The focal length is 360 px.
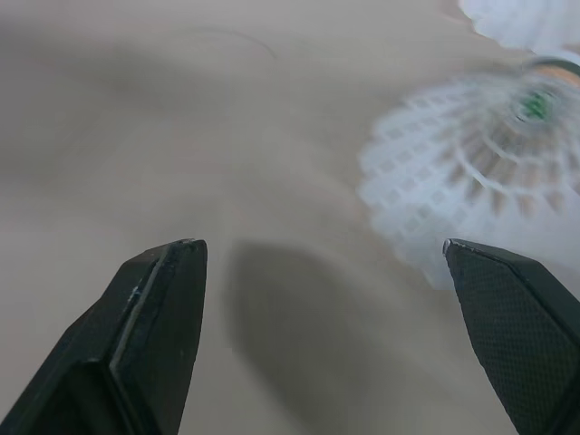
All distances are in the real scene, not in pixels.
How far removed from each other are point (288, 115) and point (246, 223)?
0.153 ft

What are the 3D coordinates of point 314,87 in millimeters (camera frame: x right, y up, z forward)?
(8, 51, 138)

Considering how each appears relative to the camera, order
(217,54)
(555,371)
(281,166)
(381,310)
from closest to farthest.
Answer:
(555,371), (381,310), (281,166), (217,54)

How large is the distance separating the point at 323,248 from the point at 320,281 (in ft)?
0.034

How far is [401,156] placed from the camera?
12.2 centimetres

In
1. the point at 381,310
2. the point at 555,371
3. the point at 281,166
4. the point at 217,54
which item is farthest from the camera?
the point at 217,54

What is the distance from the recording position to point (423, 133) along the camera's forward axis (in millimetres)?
124

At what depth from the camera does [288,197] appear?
4.57 inches

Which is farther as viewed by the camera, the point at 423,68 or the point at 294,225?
the point at 423,68

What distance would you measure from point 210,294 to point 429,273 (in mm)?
65

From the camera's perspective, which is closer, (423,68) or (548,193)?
(548,193)

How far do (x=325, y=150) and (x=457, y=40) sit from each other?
3.00 inches

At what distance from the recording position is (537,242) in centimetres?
10.4

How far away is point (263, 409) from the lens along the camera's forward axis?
0.083 m

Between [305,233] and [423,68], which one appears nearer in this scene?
[305,233]

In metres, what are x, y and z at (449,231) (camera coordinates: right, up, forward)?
(0.049, -0.004, 0.109)

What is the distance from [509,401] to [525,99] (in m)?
0.101

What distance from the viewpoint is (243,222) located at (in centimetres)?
11.3

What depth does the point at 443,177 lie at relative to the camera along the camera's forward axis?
0.117 m

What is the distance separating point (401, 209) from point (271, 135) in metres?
0.053

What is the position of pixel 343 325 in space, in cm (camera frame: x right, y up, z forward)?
(1.4, -2.9, 9.7)

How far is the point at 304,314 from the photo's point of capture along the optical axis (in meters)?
0.099

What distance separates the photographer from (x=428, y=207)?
0.371ft
